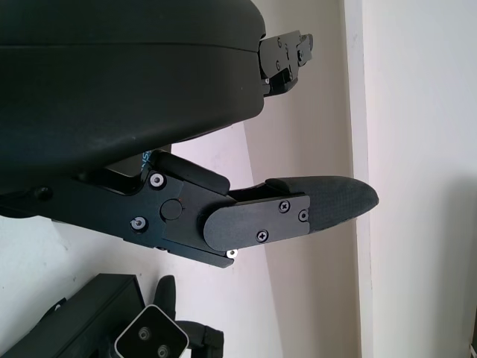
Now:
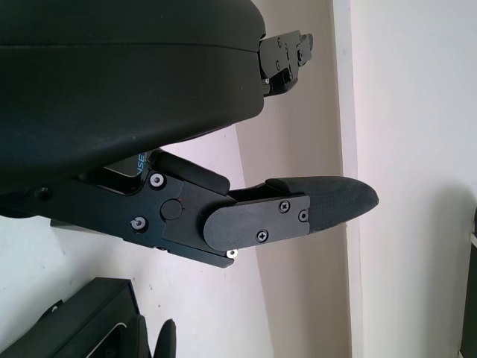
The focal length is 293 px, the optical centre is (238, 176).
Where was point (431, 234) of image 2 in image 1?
[443, 227]
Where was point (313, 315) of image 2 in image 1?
[321, 310]
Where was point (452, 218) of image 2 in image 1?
[466, 210]
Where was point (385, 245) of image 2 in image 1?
[396, 238]
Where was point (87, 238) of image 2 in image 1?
[91, 233]
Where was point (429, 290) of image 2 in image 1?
[441, 284]
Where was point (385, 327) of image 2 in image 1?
[395, 321]
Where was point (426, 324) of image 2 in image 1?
[437, 319]
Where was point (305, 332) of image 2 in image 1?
[312, 326]
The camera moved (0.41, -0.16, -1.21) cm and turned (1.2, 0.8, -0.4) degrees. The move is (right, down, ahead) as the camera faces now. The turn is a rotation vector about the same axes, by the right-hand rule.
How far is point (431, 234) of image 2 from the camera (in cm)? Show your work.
Same point in image 1: (443, 227)
Lens distortion: small
Without the rotation = (443, 227) rotated by (-1.2, -0.8, 0.4) degrees = (437, 234)
Parallax in x = 437 - 431 = 6 px, too small to triangulate
Depth ~ 54.0 cm
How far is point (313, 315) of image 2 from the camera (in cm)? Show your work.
Same point in image 1: (321, 310)
Lens distortion: small
Without the rotation = (321, 310) rotated by (-1.2, -0.8, 0.4) degrees = (316, 318)
Parallax in x = 316 - 313 = 3 px, too small to triangulate
Depth ~ 66.6 cm
